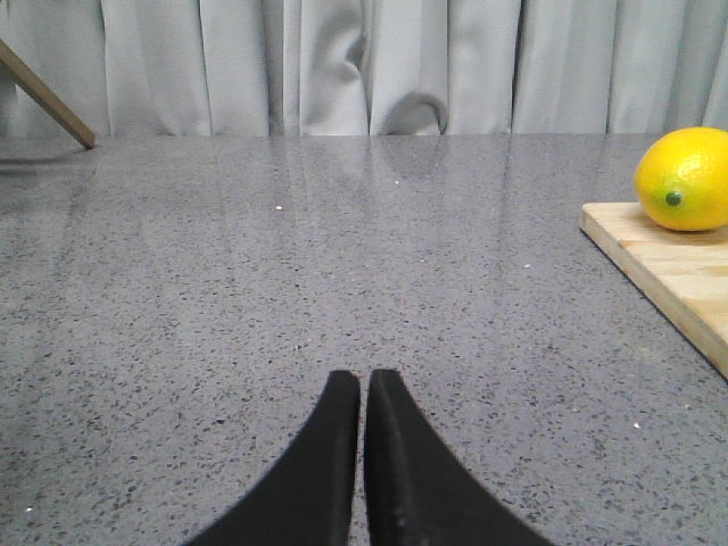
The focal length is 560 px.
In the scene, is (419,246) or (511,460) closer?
(511,460)

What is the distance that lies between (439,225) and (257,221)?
0.14 m

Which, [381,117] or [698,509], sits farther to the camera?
[381,117]

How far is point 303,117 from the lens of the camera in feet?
2.34

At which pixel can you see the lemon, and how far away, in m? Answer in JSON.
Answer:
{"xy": [684, 179], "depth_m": 0.332}

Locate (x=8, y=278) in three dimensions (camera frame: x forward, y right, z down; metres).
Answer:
(0.357, -0.225, 0.018)

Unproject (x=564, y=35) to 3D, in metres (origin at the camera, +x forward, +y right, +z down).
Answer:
(0.666, 0.235, -0.252)

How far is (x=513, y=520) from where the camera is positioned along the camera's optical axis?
0.219 feet

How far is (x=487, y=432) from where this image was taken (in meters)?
0.22

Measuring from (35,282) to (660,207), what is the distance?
1.269ft

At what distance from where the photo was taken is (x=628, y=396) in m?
0.24

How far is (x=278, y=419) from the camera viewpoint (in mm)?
233

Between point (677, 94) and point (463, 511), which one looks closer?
point (463, 511)

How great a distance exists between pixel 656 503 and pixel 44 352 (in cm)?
27.5

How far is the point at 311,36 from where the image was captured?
2.185 feet

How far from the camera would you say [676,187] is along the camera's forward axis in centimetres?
33.4

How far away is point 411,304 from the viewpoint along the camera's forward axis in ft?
1.04

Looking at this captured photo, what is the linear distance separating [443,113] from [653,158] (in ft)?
1.28
